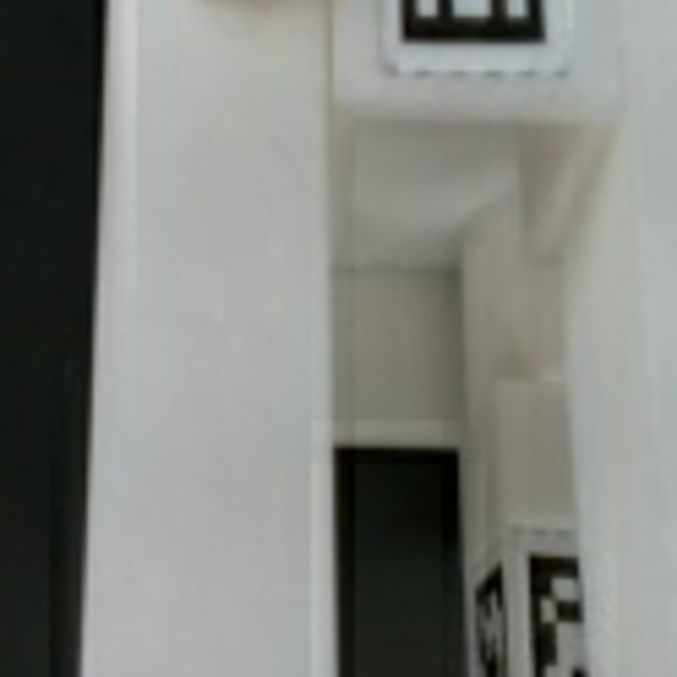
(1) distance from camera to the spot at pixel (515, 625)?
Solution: The depth at the spot at pixel (515, 625) is 17.9 centimetres.
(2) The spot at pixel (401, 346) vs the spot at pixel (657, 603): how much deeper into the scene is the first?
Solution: The depth gap between the spot at pixel (657, 603) and the farther spot at pixel (401, 346) is 10.4 centimetres.
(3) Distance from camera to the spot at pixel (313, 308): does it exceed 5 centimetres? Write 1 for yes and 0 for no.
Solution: 1
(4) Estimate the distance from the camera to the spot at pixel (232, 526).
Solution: The spot at pixel (232, 526) sits 10.7 centimetres from the camera.
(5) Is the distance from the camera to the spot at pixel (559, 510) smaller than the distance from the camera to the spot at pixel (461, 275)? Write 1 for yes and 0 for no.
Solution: 1
